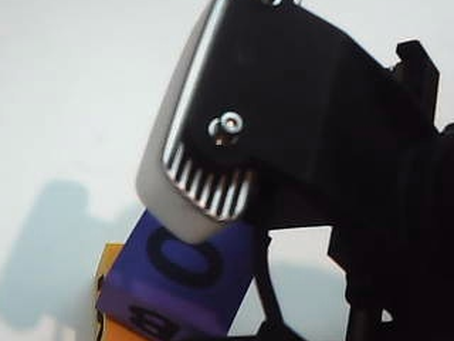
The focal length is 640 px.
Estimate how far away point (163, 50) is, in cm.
43.1
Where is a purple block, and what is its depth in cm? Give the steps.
Pixel: (168, 287)
Endpoints: (125, 245), (240, 303)
Apparent size = sqrt((240 - 125)^2 + (303 - 245)^2) = 129 px
Physical size ≈ 5.1 cm
Distance = focal length * physical size / apparent size = 640 * 5.1 / 129 = 25.3 cm
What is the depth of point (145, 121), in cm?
40.3
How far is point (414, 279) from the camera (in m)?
0.185
